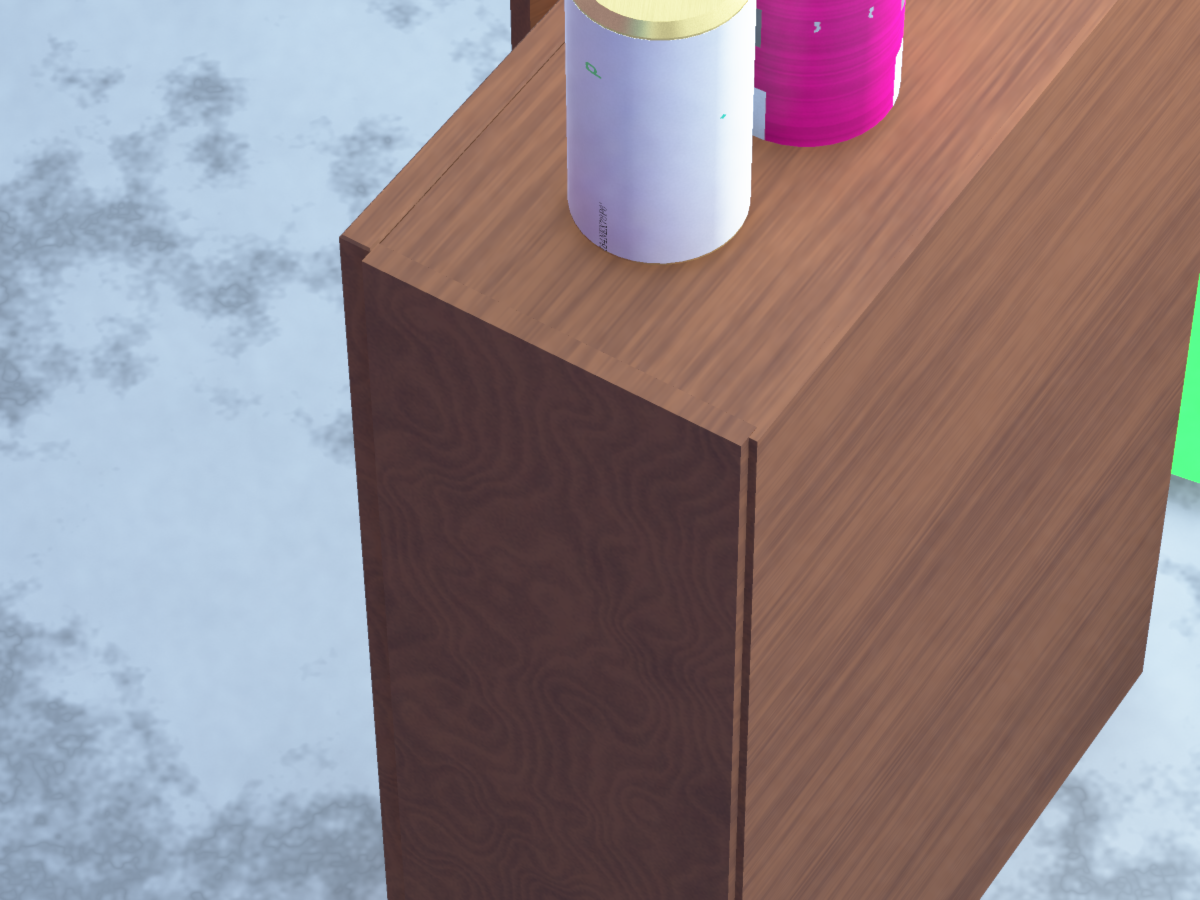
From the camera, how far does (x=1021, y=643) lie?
6.521 ft

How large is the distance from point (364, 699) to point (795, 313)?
2.072 feet

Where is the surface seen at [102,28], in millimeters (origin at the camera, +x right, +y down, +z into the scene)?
(-273, -231, 2489)

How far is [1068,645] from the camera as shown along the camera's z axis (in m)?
2.059

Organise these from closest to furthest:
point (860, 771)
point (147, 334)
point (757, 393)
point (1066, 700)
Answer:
point (757, 393), point (860, 771), point (1066, 700), point (147, 334)

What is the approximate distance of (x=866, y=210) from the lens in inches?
64.78

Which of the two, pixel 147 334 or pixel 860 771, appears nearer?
pixel 860 771

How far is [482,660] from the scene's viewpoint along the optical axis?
1771 millimetres

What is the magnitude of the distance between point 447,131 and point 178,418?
0.664 metres

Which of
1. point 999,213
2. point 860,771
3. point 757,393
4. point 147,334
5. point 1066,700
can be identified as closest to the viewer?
point 757,393

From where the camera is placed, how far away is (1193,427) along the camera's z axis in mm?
2290

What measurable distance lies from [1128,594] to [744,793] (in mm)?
427

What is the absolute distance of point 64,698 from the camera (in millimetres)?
2195

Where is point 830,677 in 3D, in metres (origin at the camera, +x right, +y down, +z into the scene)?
(0.090, 0.089, 1.766)

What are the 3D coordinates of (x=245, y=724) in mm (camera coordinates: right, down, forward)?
(-171, 132, 2184)

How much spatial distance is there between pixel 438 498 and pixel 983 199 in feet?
0.764

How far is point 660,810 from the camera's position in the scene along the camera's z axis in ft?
5.809

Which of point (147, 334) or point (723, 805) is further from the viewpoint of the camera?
point (147, 334)

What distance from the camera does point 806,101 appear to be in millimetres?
1639

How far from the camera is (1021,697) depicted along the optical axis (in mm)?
2026

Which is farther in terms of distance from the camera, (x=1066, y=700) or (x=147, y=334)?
(x=147, y=334)

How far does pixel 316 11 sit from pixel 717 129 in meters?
0.947

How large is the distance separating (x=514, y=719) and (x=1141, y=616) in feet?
1.534
